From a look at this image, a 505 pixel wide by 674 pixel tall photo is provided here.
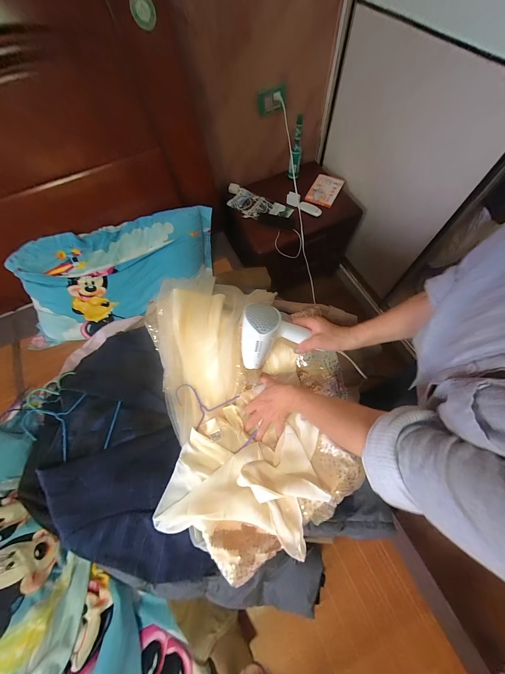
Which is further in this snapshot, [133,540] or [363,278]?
[363,278]

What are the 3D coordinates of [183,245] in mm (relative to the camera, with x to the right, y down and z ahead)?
(-247, -325, 830)

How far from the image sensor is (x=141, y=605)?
524 mm

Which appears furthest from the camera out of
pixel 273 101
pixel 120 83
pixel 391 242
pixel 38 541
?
pixel 391 242

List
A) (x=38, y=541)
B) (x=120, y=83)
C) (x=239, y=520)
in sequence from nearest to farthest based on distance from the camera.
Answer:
(x=239, y=520), (x=38, y=541), (x=120, y=83)

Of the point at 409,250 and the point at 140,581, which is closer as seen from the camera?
the point at 140,581

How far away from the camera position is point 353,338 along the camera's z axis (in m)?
0.422

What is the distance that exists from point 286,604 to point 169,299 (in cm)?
75.5

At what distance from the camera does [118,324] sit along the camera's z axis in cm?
84.0

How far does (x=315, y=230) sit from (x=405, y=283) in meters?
0.532

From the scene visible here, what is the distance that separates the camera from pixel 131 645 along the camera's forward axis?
48.4cm

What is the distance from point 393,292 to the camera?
3.923 ft

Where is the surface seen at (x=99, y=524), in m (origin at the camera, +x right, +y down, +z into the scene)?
(-0.304, 0.371, 0.461)

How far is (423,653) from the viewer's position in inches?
20.07

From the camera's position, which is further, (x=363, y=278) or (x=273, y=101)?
(x=363, y=278)

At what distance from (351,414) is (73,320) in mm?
926

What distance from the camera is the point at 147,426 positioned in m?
0.552

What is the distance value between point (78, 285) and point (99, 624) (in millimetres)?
848

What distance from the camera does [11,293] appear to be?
93.9 centimetres

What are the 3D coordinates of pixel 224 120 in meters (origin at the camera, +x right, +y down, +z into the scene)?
(-0.103, -0.789, 0.845)

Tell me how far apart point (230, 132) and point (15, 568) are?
55.61 inches

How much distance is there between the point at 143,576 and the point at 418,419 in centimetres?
59.3

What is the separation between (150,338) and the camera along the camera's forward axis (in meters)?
0.602
